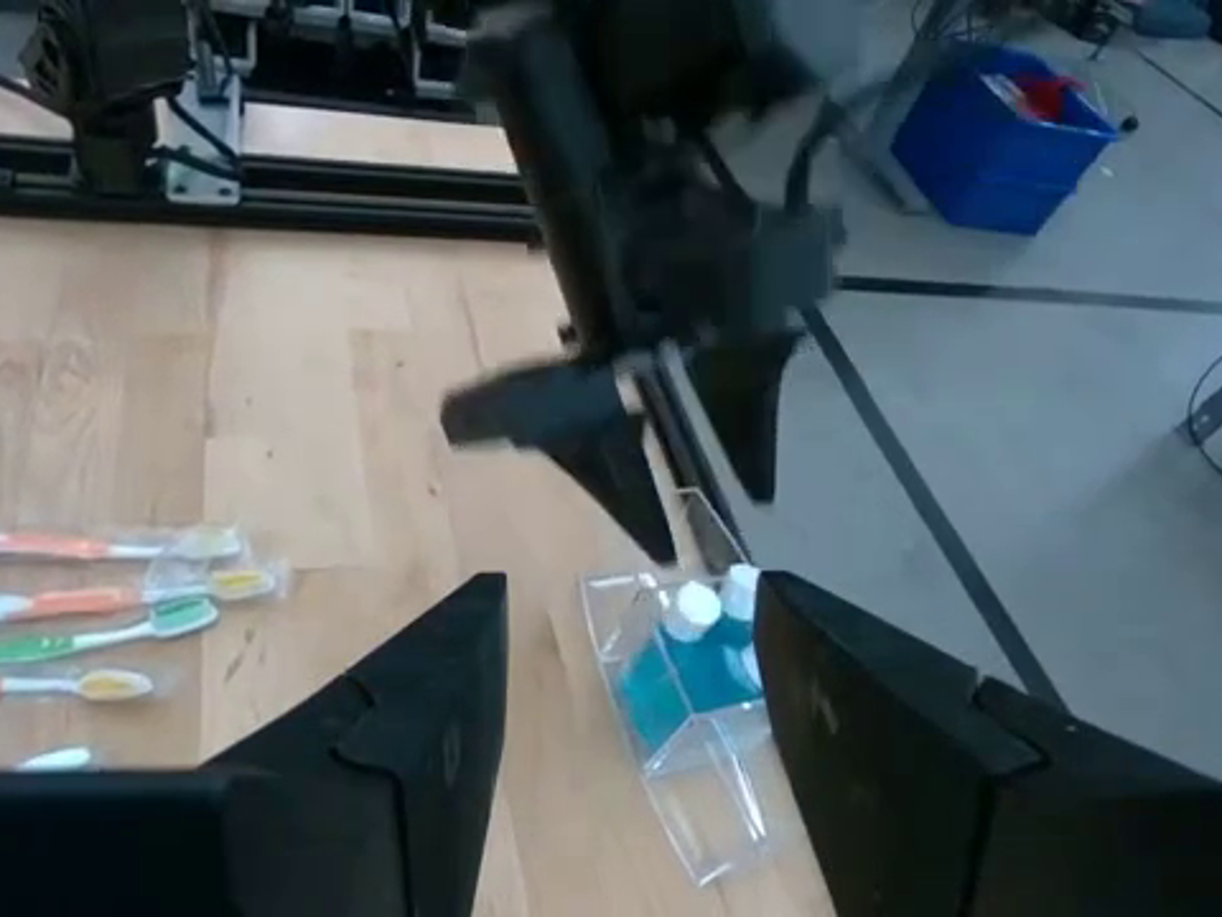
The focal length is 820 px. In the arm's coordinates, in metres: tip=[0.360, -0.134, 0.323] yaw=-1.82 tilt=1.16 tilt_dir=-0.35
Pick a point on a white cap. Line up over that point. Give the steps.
White cap: pixel (691, 612)
Where the gripper would land: below the picture
Offset right in the picture ≈ 0.106 m
Offset up in the picture ≈ 0.162 m
Picture right, in the arm's axes = (cos(yaw), sin(yaw)) = (cos(-1.82), sin(-1.82)) = (-0.247, -0.969)
Picture up, in the arm's axes = (-sin(yaw), cos(yaw)) = (0.969, -0.247)
Move = offset right × picture right + offset up × picture up = 0.106 × (-0.247, -0.969) + 0.162 × (0.969, -0.247) = (0.131, -0.143) m
Goal = tip + move = (0.360, -0.134) + (0.131, -0.143) = (0.491, -0.277) m
Length of the move = √(0.131² + (-0.143)²) = 0.194 m
Lined up before the move (within 0.02 m)? 0.194 ≥ 0.02, so no
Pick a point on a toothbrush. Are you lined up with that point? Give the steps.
Toothbrush: pixel (182, 615)
Where the gripper would land: below the picture
Offset right in the picture ≈ -0.136 m
Offset up in the picture ≈ 0.174 m
Picture right, in the arm's axes = (cos(yaw), sin(yaw)) = (cos(-1.82), sin(-1.82)) = (-0.247, -0.969)
Picture up, in the arm's axes = (-sin(yaw), cos(yaw)) = (0.969, -0.247)
Move = offset right × picture right + offset up × picture up = -0.136 × (-0.247, -0.969) + 0.174 × (0.969, -0.247) = (0.202, 0.089) m
Goal = tip + move = (0.360, -0.134) + (0.202, 0.089) = (0.562, -0.045) m
Length of the move = √(0.202² + 0.089²) = 0.221 m
Lined up (within 0.02 m)? 0.221 ≥ 0.02, so no
